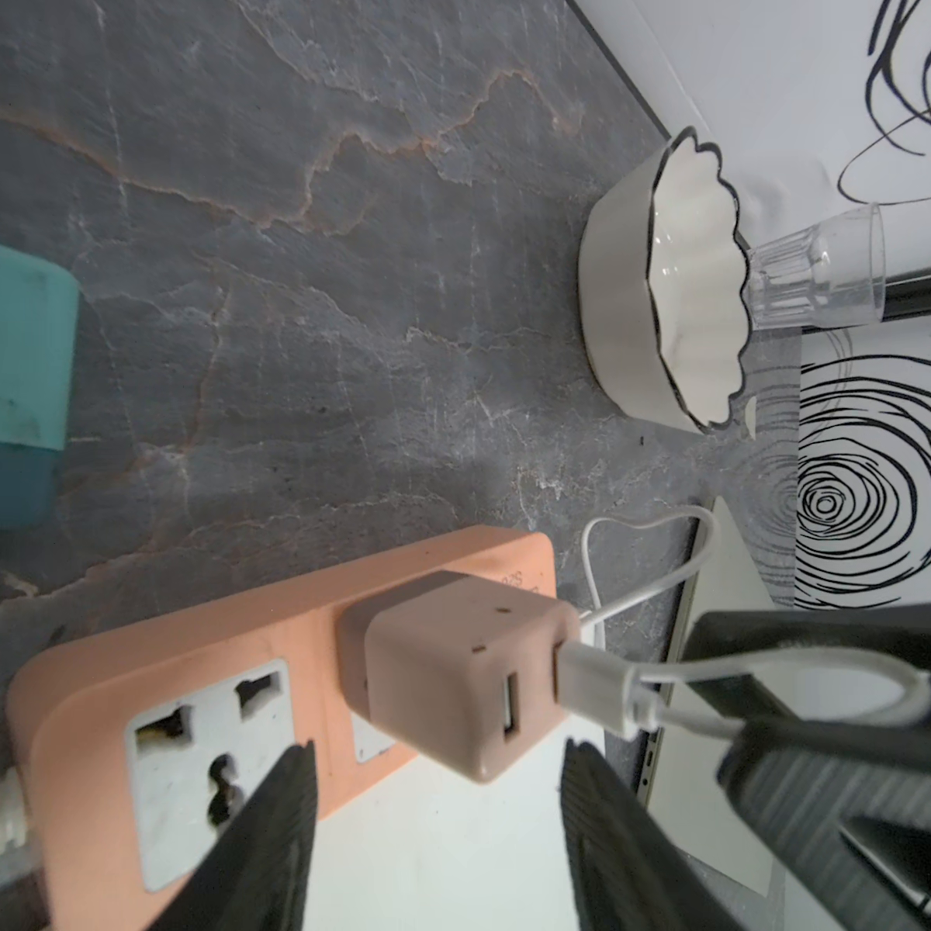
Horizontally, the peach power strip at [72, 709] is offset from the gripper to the left.
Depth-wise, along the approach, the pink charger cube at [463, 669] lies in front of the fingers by 9 mm.
